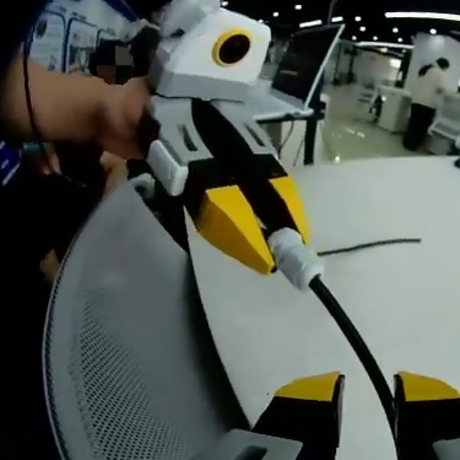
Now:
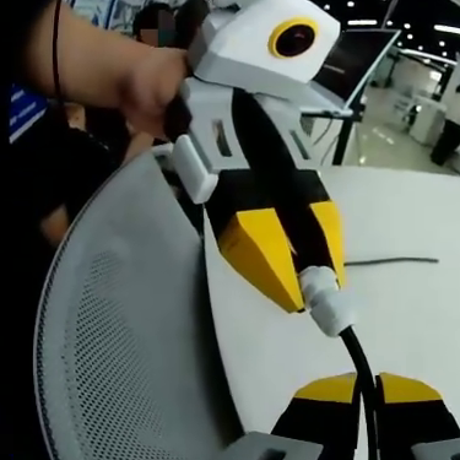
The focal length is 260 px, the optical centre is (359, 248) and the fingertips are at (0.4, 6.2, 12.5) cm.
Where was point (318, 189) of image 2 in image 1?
[275, 168]
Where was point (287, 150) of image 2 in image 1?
[243, 139]
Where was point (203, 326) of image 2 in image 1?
[200, 335]
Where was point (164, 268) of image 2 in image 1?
[156, 286]
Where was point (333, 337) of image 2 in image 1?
[305, 290]
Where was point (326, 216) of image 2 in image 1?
[285, 188]
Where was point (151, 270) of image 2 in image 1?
[144, 288]
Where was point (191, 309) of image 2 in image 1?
[186, 320]
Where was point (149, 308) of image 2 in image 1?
[146, 323]
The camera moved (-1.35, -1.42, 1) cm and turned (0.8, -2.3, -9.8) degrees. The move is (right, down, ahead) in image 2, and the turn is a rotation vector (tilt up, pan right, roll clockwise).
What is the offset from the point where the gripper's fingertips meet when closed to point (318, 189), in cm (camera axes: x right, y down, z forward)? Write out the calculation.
In image 1: (275, 168)
Lens distortion: too large to triangulate
Depth by eye ≈ 14.0 cm
Right of the camera ≈ -2.3 cm
Down from the camera ≈ -3.3 cm
From the fingertips = (right, down, depth) - fingertips = (-2.3, -3.3, 14.0) - (0.4, 6.2, 12.5) = (-2.7, -9.5, 1.5) cm
Between the fingers? no
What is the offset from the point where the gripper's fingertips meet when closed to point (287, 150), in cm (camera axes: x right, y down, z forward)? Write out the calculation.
In image 1: (243, 139)
Lens distortion: too large to triangulate
Depth by eye ≈ 13.3 cm
Right of the camera ≈ -4.0 cm
Down from the camera ≈ -5.5 cm
From the fingertips = (right, down, depth) - fingertips = (-4.0, -5.5, 13.3) - (0.4, 6.2, 12.5) = (-4.4, -11.7, 0.8) cm
Between the fingers? no
